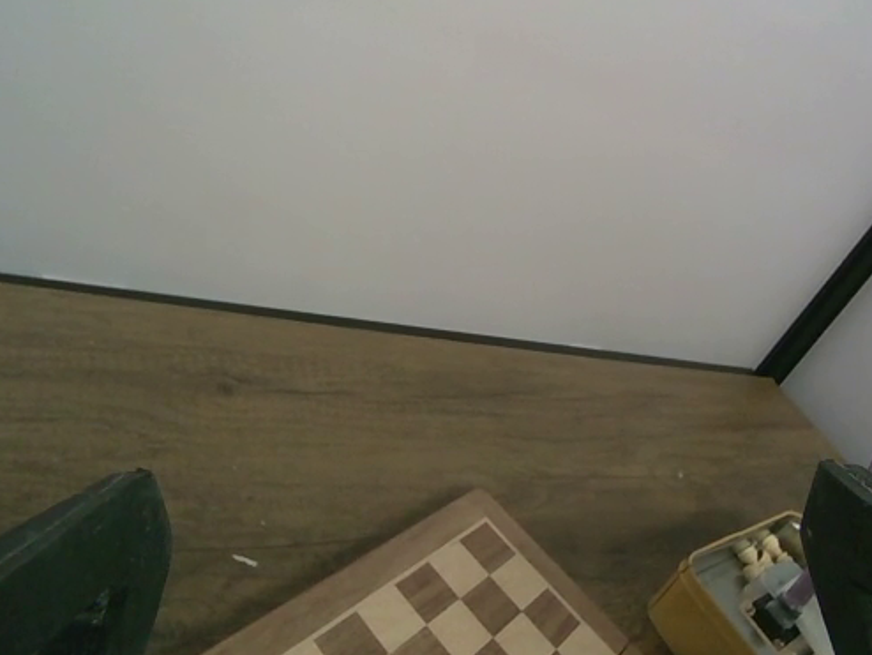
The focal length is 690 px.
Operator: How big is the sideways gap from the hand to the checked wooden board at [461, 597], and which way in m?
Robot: left 0.014
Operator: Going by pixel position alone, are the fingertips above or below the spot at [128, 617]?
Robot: above
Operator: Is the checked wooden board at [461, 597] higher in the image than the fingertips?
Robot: no
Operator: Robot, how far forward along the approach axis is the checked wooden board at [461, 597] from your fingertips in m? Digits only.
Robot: 0.228
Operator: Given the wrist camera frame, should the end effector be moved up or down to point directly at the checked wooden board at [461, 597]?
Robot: down
